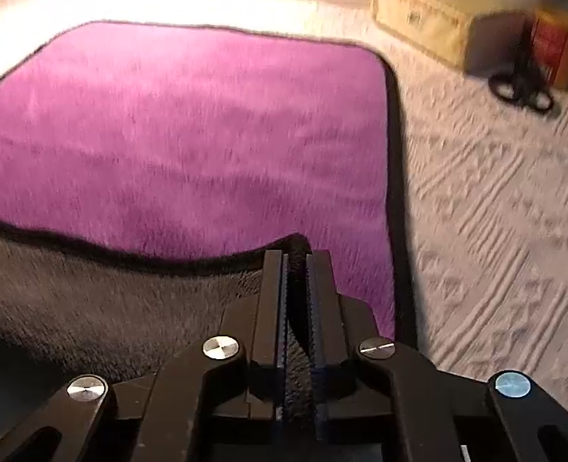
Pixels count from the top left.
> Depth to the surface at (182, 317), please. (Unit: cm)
Approx. 15.4 centimetres.
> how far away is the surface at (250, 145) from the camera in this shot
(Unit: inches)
Approx. 9.4 inches.
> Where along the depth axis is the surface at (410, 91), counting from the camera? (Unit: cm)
Approx. 29.9 centimetres.
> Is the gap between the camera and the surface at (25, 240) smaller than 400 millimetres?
Yes.
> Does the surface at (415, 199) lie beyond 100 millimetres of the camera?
Yes.
